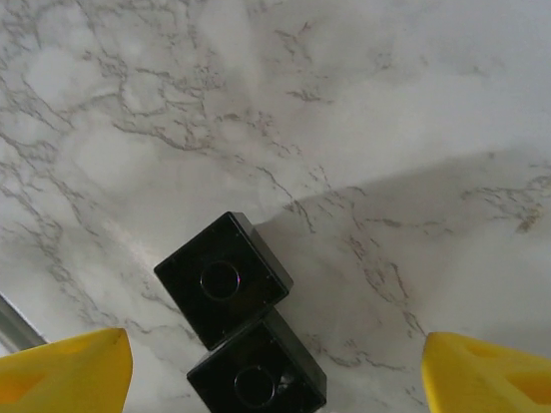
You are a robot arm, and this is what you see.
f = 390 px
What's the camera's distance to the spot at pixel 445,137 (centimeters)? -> The spot at pixel 445,137 sits about 13.6 centimeters away.
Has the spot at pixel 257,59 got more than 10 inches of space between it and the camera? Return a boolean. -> False
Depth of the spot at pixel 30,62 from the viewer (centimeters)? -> 16.0 centimeters from the camera.
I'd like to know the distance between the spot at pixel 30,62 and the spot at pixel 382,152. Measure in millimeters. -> Just about 147 millimeters.
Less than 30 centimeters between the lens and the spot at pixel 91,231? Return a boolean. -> True
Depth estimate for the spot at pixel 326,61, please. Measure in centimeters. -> It's 14.3 centimeters away.
